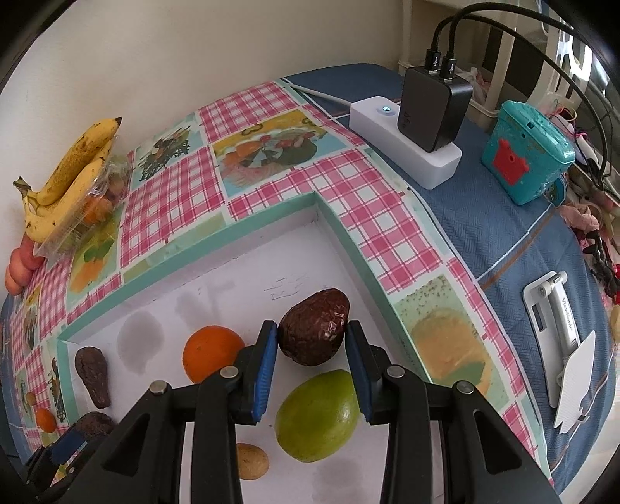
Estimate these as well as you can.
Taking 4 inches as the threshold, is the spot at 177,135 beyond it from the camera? yes
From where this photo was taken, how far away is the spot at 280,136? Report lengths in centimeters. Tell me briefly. The spot at 280,136 has a depth from the camera of 22.1 centimeters.
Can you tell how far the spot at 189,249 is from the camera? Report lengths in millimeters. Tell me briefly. Along the camera's viewing axis, the spot at 189,249 is 143 millimeters out.
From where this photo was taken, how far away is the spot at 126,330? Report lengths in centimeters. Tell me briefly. The distance from the camera to the spot at 126,330 is 15.3 centimeters.
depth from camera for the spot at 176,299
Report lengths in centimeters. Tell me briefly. The spot at 176,299 is at a depth of 15.9 centimeters.
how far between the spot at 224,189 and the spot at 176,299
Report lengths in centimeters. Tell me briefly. The 3D distance between the spot at 224,189 and the spot at 176,299 comes to 10.0 centimeters.
